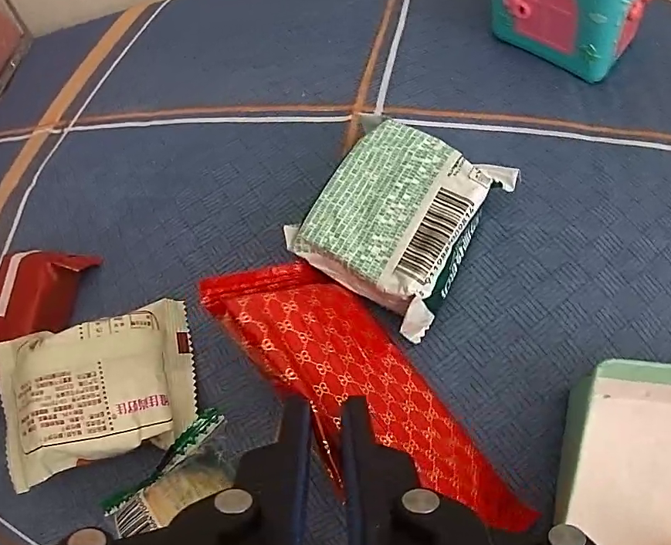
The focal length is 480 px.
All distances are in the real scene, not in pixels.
Let me check the distance from pixel (577, 346) to pixel (321, 14). 23.7 cm
If I'm looking through this camera, how far away is pixel (533, 272)? 16.3 cm
How far is pixel (628, 167) from me, looking through this camera? 17.4 cm
Are the camera and pixel (81, 353) more than 30 cm apart? no
Straight-line distance, pixel (533, 272) to pixel (121, 26)? 35.4 cm
Under 70 cm from the camera, pixel (121, 26)? yes
